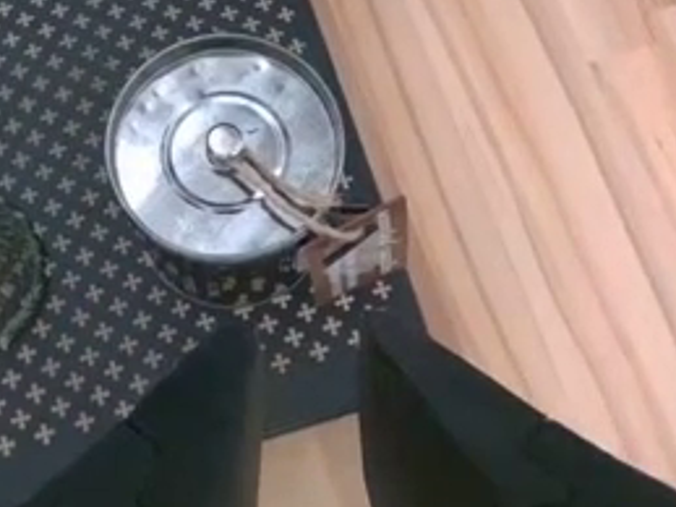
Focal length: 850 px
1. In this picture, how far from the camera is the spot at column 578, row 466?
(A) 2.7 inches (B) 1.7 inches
(A) 2.7 inches
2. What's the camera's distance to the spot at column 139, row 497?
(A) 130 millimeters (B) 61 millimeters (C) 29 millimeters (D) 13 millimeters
(B) 61 millimeters
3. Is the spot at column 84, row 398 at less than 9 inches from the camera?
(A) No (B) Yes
(A) No
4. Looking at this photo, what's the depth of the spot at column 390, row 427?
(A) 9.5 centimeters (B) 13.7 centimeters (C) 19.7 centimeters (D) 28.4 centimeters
(A) 9.5 centimeters
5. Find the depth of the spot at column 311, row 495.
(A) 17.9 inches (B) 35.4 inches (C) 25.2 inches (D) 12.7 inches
(A) 17.9 inches
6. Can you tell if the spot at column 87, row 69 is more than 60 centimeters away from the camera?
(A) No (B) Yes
(A) No
